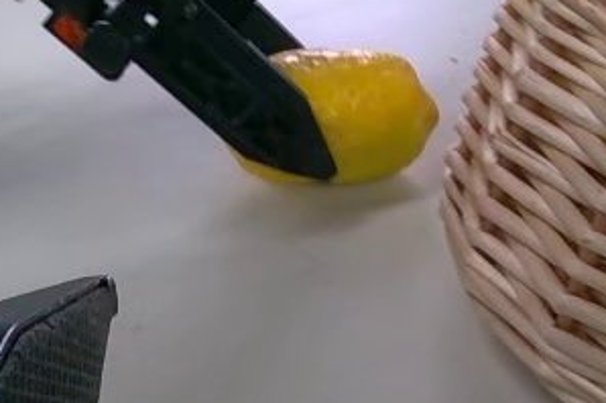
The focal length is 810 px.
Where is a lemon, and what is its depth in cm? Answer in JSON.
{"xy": [375, 110], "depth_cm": 26.3}
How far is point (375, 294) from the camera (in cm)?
23.9
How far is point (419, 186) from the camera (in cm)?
28.0
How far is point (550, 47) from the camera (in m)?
0.190
